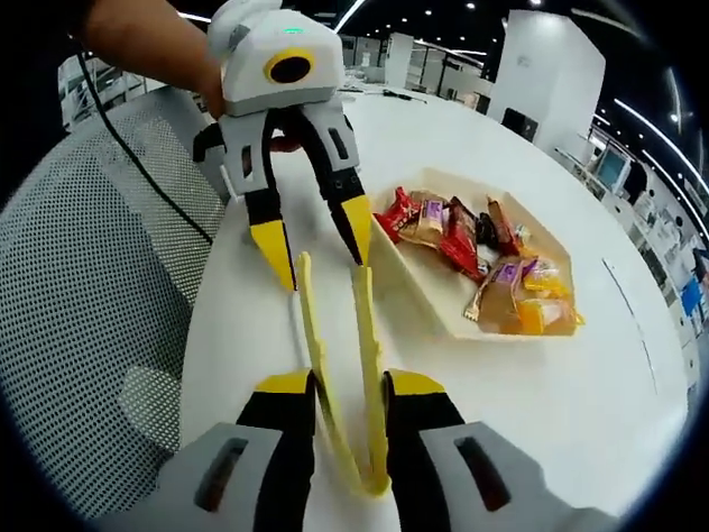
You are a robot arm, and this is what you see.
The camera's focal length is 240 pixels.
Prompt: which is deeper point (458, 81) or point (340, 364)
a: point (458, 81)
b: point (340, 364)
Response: a

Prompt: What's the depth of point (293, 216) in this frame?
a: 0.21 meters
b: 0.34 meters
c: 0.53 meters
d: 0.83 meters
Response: a

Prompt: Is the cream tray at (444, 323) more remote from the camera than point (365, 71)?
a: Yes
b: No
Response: b

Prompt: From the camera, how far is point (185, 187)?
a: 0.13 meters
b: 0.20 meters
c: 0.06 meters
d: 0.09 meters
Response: b

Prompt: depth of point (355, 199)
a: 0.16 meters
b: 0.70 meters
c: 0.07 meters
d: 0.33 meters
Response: a

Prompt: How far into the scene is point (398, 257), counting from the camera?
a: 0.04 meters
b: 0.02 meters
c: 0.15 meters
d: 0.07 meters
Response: c

